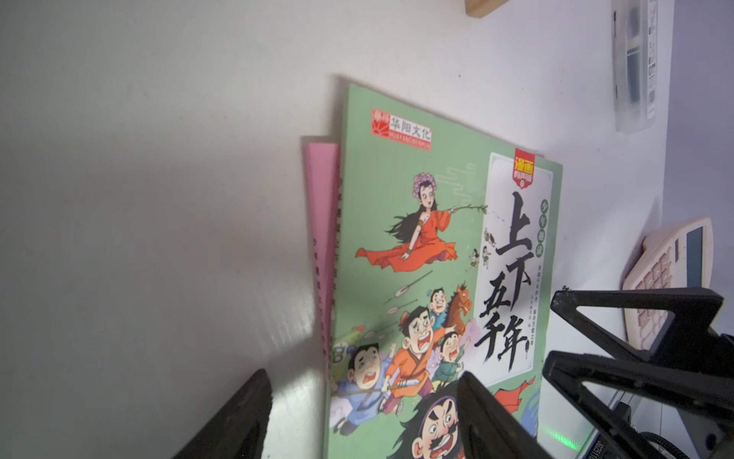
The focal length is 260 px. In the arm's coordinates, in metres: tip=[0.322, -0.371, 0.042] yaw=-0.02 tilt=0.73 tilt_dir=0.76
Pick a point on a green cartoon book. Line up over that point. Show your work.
Green cartoon book: at (449, 199)
Where the gripper would land: (347, 365)
Gap right in the picture ≈ 0.055 m
Gap up in the picture ≈ 0.068 m
Picture right, in the arm's axes = (cos(yaw), sin(yaw)) = (cos(-0.02), sin(-0.02)) = (1.000, -0.020)
Picture up, in the arm's axes = (-sin(yaw), cos(yaw)) = (0.020, 1.000)
Move = gap right × picture right + gap up × picture up = 0.055 × (1.000, -0.020) + 0.068 × (0.020, 1.000) = (0.056, 0.067) m
Goal = tip + move = (0.322, -0.371) + (0.056, 0.067) = (0.378, -0.304) m
Distance to move = √(0.056² + 0.067²) = 0.087 m
Lined up before the move (within 0.02 m)? 0.087 ≥ 0.02, so no
